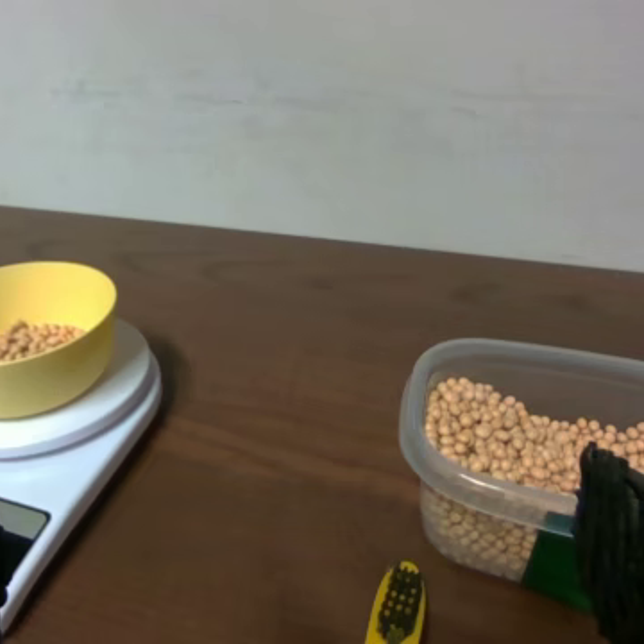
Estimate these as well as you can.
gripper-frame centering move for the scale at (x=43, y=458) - 12.5 cm to the left, then 13.1 cm down
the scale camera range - 31.8 cm
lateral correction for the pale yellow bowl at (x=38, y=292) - left
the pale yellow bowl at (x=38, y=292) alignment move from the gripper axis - 15.6 cm to the left, then 7.3 cm down
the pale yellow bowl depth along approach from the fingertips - 28.5 cm
